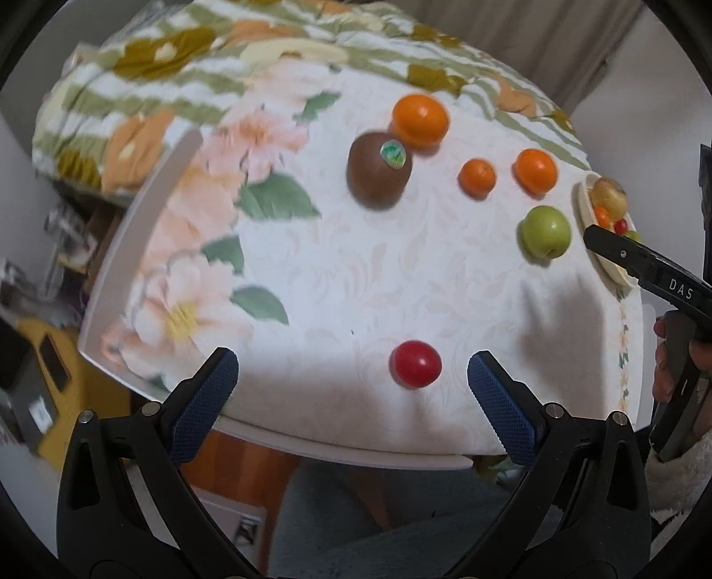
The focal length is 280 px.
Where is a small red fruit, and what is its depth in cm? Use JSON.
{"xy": [415, 364], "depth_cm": 16.0}
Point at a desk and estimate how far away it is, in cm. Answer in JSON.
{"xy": [400, 285], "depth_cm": 20.2}
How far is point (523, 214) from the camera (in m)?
0.258
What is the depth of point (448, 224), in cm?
23.0
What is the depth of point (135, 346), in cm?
14.1
